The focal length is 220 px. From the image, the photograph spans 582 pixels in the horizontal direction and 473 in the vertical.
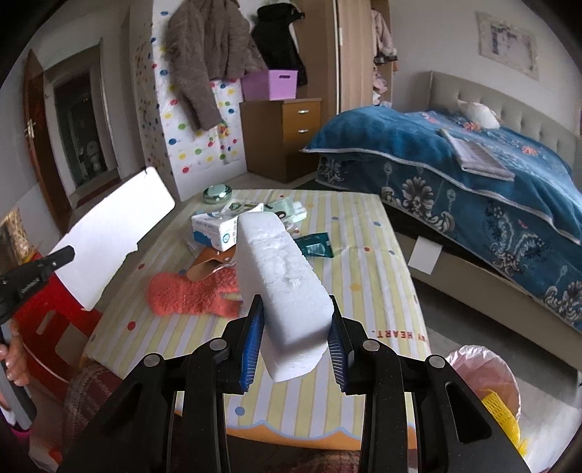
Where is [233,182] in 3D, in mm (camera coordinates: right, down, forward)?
(-456, -487, 1594)

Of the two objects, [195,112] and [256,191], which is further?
[195,112]

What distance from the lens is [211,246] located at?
30.5 cm

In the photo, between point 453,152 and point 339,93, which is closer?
point 453,152

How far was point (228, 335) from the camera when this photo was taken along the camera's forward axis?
0.280 feet

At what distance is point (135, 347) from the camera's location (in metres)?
0.21

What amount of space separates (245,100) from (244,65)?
293 millimetres

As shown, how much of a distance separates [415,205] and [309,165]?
121.4 cm

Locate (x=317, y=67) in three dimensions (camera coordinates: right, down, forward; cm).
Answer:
(16.4, -127.0, 120.8)

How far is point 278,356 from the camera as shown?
0.341 ft

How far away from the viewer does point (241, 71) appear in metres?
1.14

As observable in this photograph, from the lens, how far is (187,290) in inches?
10.60

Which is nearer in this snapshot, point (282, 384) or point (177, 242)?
point (282, 384)

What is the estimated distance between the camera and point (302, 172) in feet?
5.20

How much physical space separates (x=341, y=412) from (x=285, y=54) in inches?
72.46

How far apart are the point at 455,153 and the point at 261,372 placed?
21.98 inches

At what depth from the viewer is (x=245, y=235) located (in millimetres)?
139

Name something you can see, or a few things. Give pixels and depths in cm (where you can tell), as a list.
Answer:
- teal wrapper (315,246): 32.3 cm
- white foam block (280,280): 11.5 cm
- blue-covered bed (473,175): 35.7 cm
- pink-lined trash bin (484,378)
- orange glove (189,295): 26.4 cm
- tissue pack (222,226): 28.3 cm
